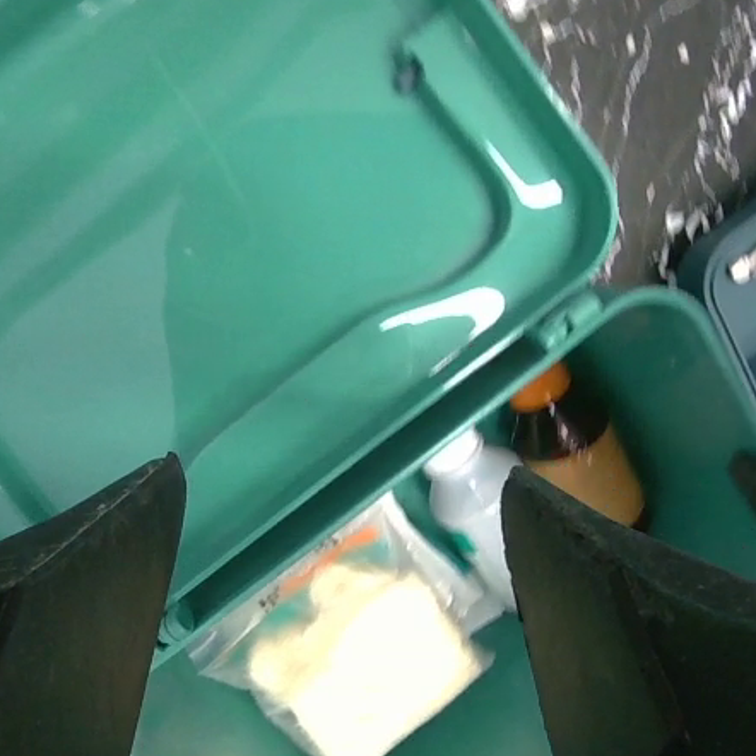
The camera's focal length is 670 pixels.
**Question:** Along the approach direction, how far is the white plastic bottle past the fingertips?
**Answer:** 3.0 in

**Question:** What distance is the teal container at 269,230 from the robot's fingertips?
**Answer:** 3.3 in

**Question:** how far left-right is the white plastic bottle relative to the hand
**Answer:** 2.1 in right

